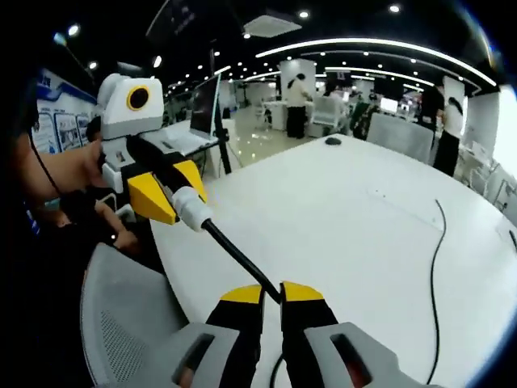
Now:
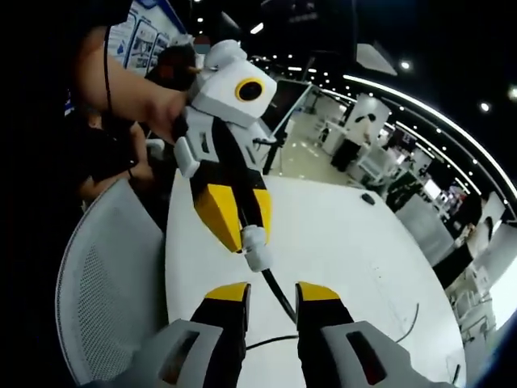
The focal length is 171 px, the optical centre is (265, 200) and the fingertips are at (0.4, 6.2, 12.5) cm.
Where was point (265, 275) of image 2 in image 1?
[209, 230]
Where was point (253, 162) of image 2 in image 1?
[170, 148]
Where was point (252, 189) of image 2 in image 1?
[172, 165]
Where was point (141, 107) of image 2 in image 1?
[78, 172]
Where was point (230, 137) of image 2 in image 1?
[144, 142]
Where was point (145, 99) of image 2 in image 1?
[77, 163]
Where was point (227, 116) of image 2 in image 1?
[134, 129]
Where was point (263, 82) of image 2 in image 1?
[145, 84]
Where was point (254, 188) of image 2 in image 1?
[174, 164]
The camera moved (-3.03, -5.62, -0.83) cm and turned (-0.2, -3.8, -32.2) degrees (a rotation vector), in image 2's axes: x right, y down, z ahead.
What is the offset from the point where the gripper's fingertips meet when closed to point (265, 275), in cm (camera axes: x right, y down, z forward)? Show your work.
In image 1: (209, 230)
Lens distortion: too large to triangulate
Depth by eye: about 11.8 cm
Right of the camera: about 0.0 cm
Down from the camera: about 5.5 cm
From the fingertips = (right, down, depth) - fingertips = (0.0, 5.5, 11.8) - (0.4, 6.2, 12.5) = (-0.4, -0.7, -0.7) cm
If I closed now, would that point be between the fingertips? yes
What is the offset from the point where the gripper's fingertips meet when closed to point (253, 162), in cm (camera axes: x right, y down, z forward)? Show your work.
In image 1: (170, 148)
Lens distortion: too large to triangulate
Depth by eye: about 16.8 cm
Right of the camera: about -1.3 cm
Down from the camera: about -3.9 cm
From the fingertips = (right, down, depth) - fingertips = (-1.3, -3.9, 16.8) - (0.4, 6.2, 12.5) = (-1.7, -10.1, 4.3) cm
If I closed now, would that point be between the fingertips? no
